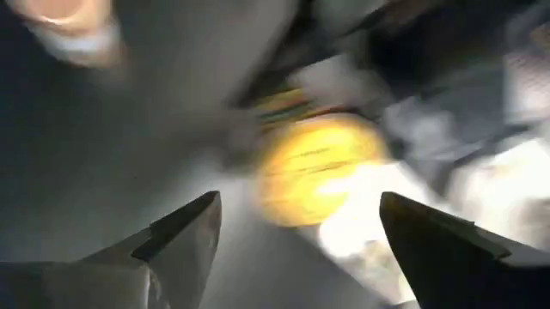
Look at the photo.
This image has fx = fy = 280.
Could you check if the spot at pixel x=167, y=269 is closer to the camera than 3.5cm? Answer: no
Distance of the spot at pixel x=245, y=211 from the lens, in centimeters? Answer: It's about 39.5cm away.
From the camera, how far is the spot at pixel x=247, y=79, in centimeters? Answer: Roughly 40.4cm.
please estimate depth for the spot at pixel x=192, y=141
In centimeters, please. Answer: I'd estimate 36.9cm.
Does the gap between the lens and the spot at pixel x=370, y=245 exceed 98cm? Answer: no
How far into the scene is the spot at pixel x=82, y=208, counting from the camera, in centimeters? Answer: About 31.3cm.
